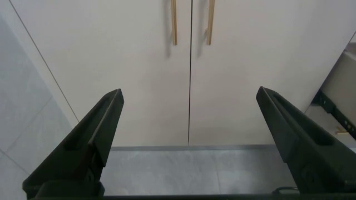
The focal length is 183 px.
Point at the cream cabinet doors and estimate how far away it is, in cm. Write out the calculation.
Position in the image: (250, 72)
Edges: (191, 72), (328, 72)
Apparent size = 328 − 191 = 137 px
Physical size ≈ 38.9 cm
Distance from the camera = focal length × physical size / apparent size = 183 × 38.9 / 137 = 52.0 cm
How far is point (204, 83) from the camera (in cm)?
53.9
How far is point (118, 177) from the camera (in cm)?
77.9
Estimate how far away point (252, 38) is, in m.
0.446
